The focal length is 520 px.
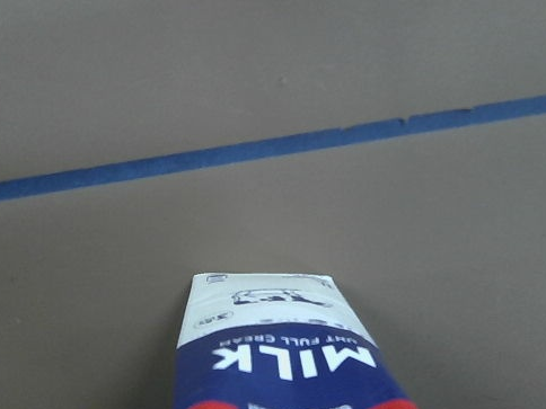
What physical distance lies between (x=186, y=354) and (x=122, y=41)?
163mm

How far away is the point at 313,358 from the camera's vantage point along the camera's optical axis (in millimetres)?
170

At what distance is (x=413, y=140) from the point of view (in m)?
0.275

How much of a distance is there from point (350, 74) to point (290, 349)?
6.00 inches

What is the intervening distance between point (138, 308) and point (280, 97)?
0.436 ft

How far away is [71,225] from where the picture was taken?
0.881 ft

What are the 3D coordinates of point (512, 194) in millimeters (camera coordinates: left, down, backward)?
(-126, -5, -281)

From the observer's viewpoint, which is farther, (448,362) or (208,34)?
(448,362)

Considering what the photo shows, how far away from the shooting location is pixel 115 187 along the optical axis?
0.879ft

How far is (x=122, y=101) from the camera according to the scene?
26.4 cm

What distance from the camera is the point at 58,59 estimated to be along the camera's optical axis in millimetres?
260

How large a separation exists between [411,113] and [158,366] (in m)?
0.189

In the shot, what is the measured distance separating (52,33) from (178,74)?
0.215 feet

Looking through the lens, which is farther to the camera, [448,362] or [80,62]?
[448,362]

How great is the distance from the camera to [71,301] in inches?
10.72

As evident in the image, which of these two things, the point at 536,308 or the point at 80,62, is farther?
the point at 536,308

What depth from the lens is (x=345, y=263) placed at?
0.916 feet

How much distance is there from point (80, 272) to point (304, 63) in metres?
0.158

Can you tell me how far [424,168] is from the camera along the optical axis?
27.7cm

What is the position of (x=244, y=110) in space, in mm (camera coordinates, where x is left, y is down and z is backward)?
(15, -48, -268)

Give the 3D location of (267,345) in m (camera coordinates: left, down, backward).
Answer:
(0.002, 0.048, -0.176)
